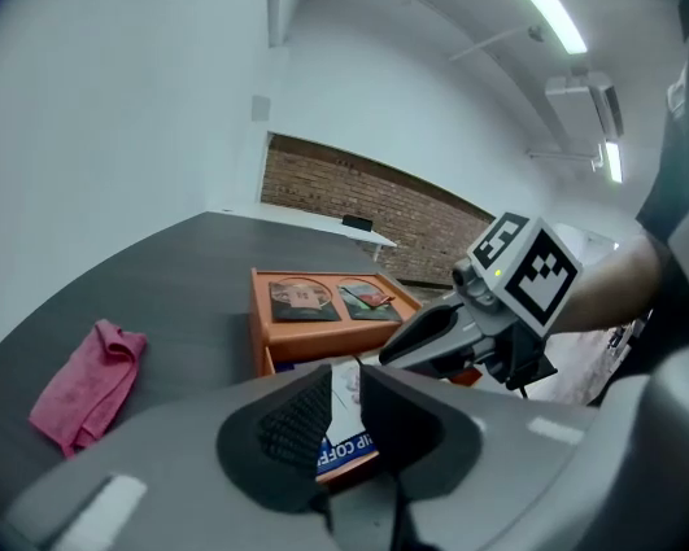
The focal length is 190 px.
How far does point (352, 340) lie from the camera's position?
229 millimetres

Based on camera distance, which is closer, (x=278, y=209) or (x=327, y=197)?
(x=278, y=209)

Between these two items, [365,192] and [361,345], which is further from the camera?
[365,192]

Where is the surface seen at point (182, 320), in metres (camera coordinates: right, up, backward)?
(-0.230, -0.065, -0.229)

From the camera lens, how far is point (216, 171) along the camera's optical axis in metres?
0.842

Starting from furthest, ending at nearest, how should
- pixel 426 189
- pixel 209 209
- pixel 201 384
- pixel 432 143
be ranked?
pixel 426 189 > pixel 432 143 > pixel 209 209 > pixel 201 384

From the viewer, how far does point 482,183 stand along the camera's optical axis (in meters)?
2.035

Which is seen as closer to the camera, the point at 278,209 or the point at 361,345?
the point at 361,345

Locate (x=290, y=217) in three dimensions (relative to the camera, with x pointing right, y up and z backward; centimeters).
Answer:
(-34.4, 36.9, -118.7)

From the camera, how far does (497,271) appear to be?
11.5 centimetres

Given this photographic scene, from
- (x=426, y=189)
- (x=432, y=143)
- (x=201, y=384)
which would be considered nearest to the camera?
(x=201, y=384)

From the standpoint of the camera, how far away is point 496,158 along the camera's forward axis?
1.922 metres

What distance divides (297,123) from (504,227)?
5.752ft

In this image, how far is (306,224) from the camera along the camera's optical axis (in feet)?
3.577

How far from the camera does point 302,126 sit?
1344mm

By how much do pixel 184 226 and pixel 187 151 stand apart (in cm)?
27.7

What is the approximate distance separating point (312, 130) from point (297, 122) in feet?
0.434

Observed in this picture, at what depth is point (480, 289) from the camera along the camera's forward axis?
14.9cm

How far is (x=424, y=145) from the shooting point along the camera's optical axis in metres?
1.665

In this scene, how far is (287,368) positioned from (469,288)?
0.204 m

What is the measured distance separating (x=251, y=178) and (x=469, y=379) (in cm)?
172.2

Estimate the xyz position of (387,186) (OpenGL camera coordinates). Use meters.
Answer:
(0.441, 0.925, -1.894)

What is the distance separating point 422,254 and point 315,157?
1.685 m
